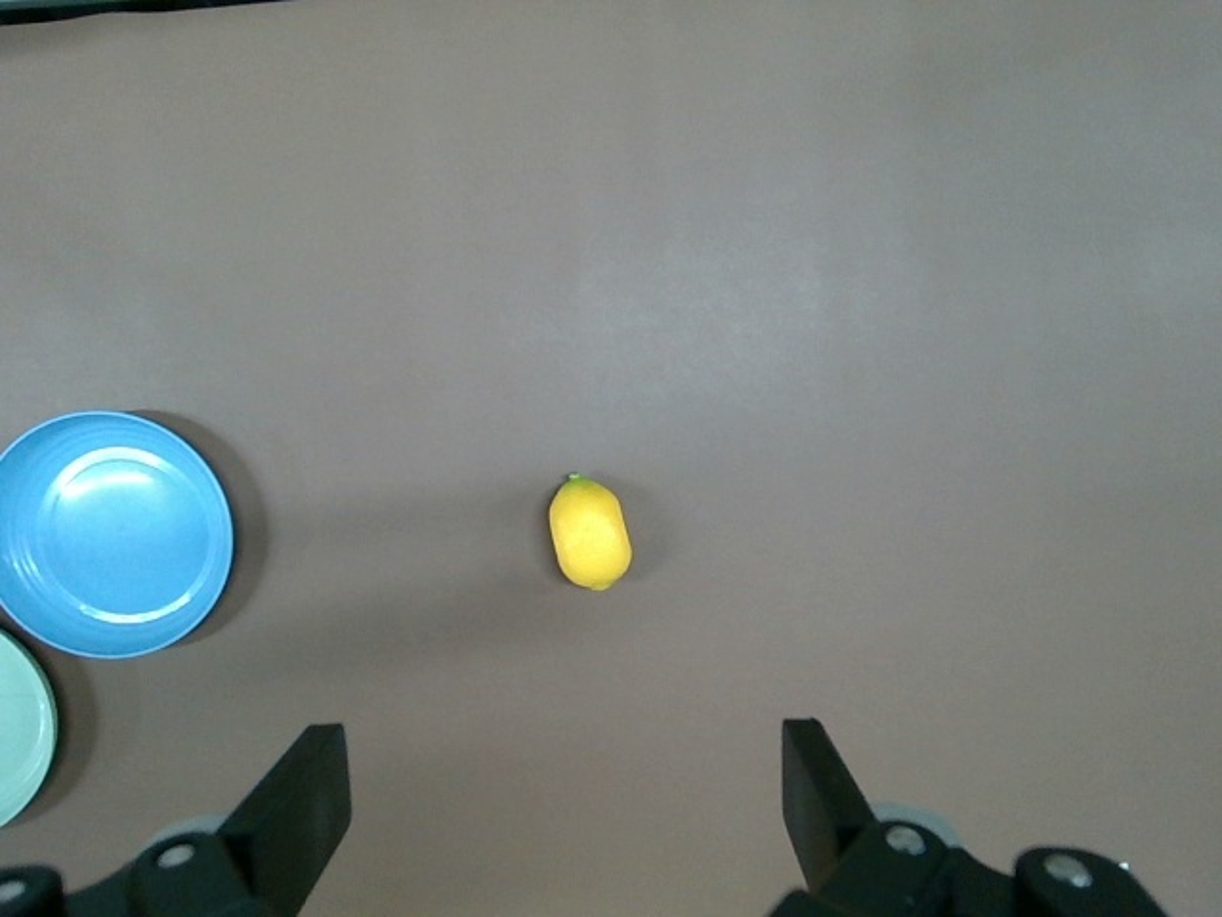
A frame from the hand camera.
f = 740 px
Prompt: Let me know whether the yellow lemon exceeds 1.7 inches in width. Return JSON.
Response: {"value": true}

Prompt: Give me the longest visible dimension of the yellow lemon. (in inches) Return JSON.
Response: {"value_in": 3.6}

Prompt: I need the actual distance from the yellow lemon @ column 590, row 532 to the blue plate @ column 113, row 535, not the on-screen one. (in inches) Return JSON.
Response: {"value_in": 15.3}

